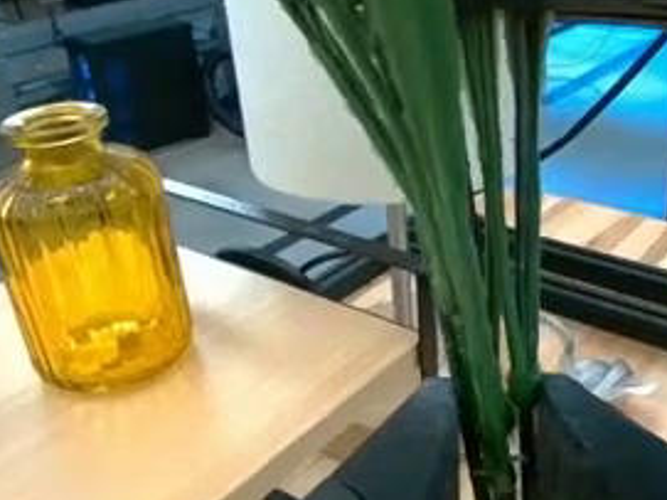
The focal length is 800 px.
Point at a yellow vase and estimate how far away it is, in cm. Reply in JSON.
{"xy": [72, 205], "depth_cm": 26.6}
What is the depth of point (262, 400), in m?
0.283
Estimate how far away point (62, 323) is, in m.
0.277
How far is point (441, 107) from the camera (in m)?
0.080
